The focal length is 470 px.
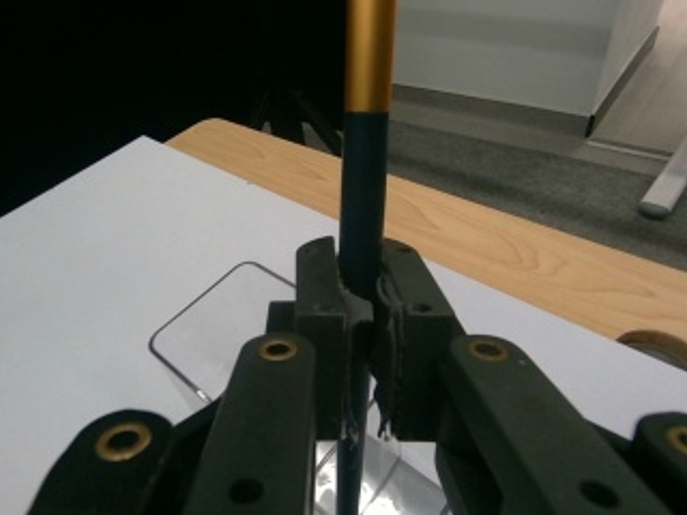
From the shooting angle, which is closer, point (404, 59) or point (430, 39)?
point (430, 39)

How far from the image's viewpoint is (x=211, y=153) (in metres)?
0.543

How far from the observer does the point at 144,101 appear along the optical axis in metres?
1.004

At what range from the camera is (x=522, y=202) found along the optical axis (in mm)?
1439

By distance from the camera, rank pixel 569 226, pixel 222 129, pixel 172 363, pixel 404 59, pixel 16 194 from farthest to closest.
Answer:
pixel 404 59 → pixel 569 226 → pixel 16 194 → pixel 222 129 → pixel 172 363

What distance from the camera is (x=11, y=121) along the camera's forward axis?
2.578 feet

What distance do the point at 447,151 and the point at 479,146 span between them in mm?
111

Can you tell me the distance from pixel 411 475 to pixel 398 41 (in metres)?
1.886

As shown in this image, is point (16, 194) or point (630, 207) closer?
point (16, 194)

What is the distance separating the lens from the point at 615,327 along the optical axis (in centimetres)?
31.3

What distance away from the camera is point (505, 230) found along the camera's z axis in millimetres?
393

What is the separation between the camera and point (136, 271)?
377mm

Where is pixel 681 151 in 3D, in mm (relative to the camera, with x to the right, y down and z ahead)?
(993, -314, 1446)

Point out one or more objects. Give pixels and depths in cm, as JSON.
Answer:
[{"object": "brush", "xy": [363, 162], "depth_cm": 8.3}]

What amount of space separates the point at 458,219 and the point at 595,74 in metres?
1.399

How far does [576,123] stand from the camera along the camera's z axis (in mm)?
1617

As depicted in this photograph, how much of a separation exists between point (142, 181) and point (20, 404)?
25.6cm

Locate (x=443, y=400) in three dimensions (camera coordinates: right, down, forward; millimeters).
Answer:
(16, 23, 75)
